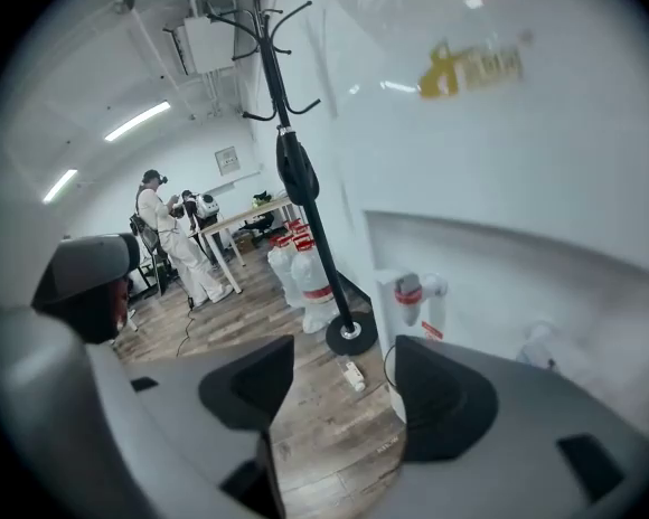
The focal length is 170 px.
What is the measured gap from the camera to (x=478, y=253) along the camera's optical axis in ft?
0.336

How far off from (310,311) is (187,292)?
5.386ft

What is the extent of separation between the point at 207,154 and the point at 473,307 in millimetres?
4632

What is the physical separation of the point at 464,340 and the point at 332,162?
840 mm

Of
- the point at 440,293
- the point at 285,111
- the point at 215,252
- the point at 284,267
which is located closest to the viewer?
the point at 440,293

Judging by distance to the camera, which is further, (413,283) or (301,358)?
(301,358)

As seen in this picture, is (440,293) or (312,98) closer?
(440,293)

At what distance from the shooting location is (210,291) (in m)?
1.695

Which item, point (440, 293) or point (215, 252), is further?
point (215, 252)

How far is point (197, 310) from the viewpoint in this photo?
5.457 ft

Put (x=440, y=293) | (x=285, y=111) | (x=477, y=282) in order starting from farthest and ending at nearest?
1. (x=285, y=111)
2. (x=440, y=293)
3. (x=477, y=282)

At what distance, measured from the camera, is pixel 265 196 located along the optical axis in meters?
3.888

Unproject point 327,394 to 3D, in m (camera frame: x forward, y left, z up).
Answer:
(0.650, -0.001, -0.605)

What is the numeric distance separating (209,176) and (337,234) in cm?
381.0

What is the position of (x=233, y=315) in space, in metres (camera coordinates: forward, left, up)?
(1.410, 0.823, -0.510)

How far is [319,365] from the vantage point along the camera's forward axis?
0.795m

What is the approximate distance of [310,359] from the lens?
84.1 cm

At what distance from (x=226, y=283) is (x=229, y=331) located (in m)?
1.091

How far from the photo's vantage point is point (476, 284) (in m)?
0.112

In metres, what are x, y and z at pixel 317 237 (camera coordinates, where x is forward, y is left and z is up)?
(0.635, 0.028, 0.083)

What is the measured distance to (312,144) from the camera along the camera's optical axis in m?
0.844

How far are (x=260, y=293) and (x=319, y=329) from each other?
89.0 centimetres

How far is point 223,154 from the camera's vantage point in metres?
3.158
